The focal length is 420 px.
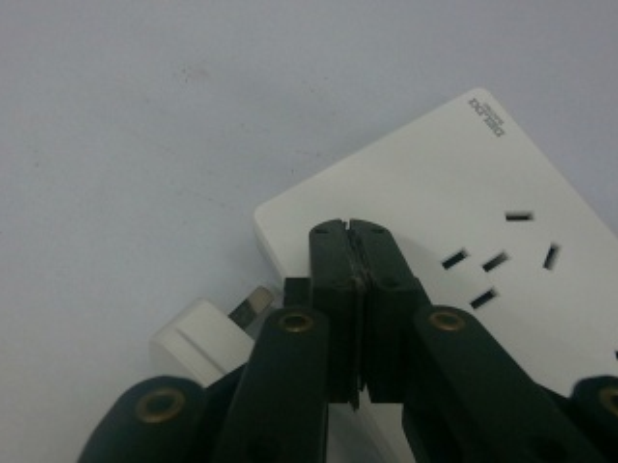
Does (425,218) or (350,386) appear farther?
(425,218)

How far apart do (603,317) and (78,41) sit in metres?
0.206

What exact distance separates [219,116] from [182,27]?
46 mm

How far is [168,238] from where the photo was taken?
14.2 centimetres

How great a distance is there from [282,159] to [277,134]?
0.42 inches

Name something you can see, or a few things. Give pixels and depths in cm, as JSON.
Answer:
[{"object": "white power strip", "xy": [499, 193], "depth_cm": 12.0}]

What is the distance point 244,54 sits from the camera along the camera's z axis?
0.166 m

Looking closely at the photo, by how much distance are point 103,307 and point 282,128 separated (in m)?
0.087

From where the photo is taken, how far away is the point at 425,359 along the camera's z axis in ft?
0.213

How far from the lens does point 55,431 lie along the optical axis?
124 millimetres

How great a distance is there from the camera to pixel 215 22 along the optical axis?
0.171 m

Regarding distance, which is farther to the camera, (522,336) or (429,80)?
(429,80)

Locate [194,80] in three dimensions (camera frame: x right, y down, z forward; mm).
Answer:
(-45, -59, 162)

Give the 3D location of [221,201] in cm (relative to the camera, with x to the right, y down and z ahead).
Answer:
(-3.1, -1.0, 14.6)

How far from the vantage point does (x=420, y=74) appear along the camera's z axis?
0.534 feet

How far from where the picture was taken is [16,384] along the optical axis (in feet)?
0.420

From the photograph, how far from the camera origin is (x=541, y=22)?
0.170 metres

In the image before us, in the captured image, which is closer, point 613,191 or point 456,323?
point 456,323
